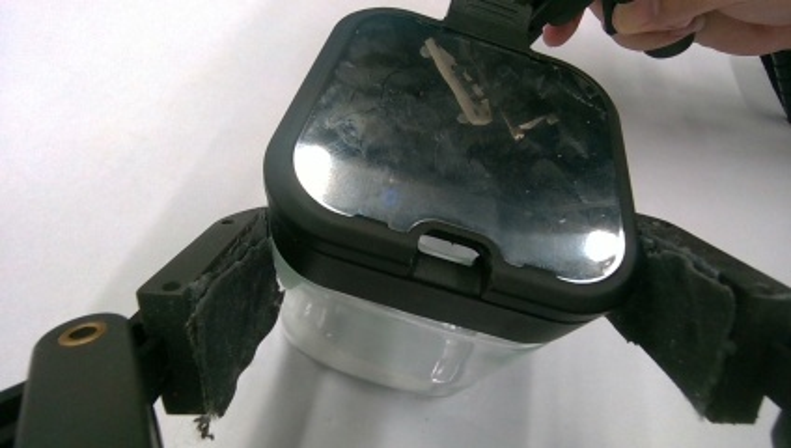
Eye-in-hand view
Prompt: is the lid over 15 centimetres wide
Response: no

